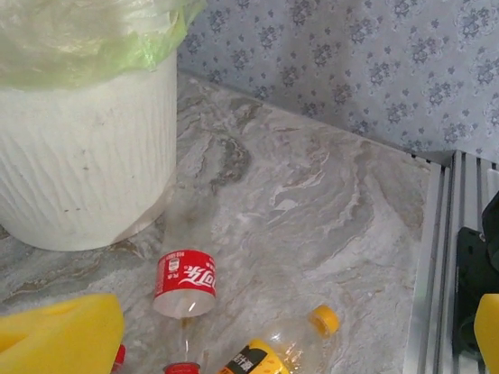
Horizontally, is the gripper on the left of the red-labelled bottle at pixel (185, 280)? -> No
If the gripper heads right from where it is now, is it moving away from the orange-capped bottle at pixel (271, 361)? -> Yes
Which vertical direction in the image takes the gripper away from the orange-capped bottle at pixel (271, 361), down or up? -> Up
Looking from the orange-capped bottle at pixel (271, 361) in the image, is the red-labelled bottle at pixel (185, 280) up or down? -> Up
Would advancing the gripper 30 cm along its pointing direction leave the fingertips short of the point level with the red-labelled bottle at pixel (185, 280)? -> No
